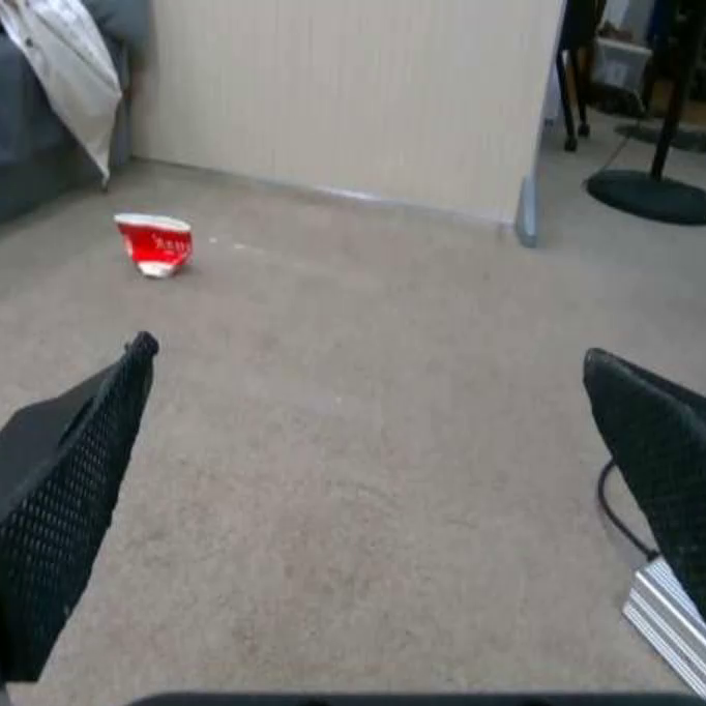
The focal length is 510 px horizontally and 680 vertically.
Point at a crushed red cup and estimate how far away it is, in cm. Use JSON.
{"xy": [156, 241], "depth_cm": 97.4}
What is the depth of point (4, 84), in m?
1.04
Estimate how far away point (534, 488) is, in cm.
62.4
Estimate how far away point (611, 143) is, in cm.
234.3
